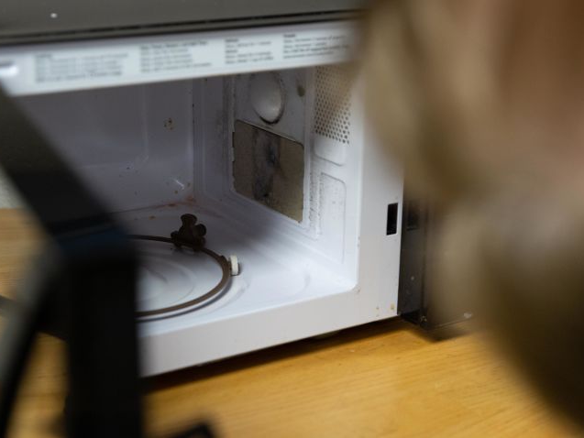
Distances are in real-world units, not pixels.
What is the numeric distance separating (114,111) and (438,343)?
549 mm

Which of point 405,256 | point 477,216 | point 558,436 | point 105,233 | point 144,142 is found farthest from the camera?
point 144,142

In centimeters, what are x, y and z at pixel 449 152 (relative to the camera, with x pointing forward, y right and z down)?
(28, 5, -2)

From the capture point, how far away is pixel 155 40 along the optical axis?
2.36ft

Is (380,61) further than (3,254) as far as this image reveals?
No

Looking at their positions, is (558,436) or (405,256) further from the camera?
(405,256)

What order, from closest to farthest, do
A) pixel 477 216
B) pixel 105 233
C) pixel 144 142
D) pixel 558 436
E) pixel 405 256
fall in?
pixel 477 216 → pixel 105 233 → pixel 558 436 → pixel 405 256 → pixel 144 142

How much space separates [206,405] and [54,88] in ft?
1.17

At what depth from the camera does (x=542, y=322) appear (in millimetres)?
276

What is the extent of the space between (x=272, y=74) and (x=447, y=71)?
0.78 m

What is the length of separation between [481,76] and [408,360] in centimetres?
74

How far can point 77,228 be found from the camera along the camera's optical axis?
362 millimetres

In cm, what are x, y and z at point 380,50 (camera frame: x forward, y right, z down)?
(29, 3, -6)

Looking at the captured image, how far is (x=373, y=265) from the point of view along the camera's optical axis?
3.17ft

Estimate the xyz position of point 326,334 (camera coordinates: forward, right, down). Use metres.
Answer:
(1.00, 0.04, 0.13)

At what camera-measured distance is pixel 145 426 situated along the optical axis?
370 millimetres

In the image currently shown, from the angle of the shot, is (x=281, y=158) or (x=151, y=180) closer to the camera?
(x=281, y=158)

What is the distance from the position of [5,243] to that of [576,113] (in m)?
1.02

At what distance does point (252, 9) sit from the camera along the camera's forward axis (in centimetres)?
80

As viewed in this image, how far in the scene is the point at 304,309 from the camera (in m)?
0.93

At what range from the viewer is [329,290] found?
37.7 inches

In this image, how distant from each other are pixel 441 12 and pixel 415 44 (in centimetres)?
2

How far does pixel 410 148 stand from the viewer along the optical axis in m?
0.30
